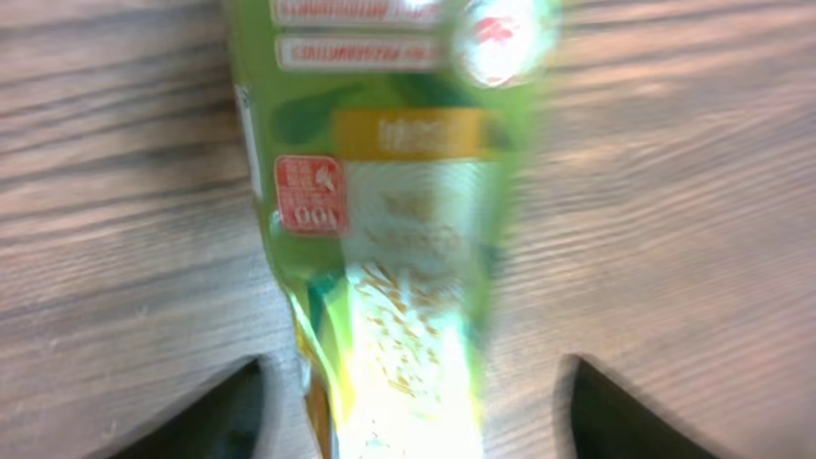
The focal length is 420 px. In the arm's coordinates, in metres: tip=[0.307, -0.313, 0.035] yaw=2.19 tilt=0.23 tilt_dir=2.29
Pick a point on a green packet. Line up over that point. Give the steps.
Green packet: pixel (408, 293)
Going straight down, the gripper lands at: (405, 376)
Error right in the picture ≈ 0.001 m
Error up in the picture ≈ 0.024 m
Picture right, in the arm's axes = (cos(yaw), sin(yaw)) = (cos(2.19), sin(2.19)) = (-0.580, 0.814)
Picture up, in the arm's axes = (-sin(yaw), cos(yaw)) = (-0.814, -0.580)
Move = error right · picture right + error up · picture up = 0.001 · (-0.580, 0.814) + 0.024 · (-0.814, -0.580) = (-0.020, -0.013) m
New position = tip + move = (0.307, -0.313) + (-0.020, -0.013) = (0.287, -0.326) m
Length of the move = √((-0.020)² + (-0.013)²) = 0.024 m
Already lined up (within 0.02 m)? 0.024 ≥ 0.02, so no
